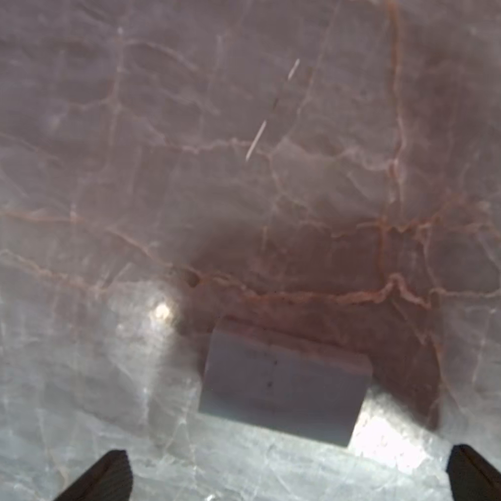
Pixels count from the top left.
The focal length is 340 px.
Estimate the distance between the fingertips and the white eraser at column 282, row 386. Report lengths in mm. The distance from the fingertips to the white eraser at column 282, row 386 is 22 mm.
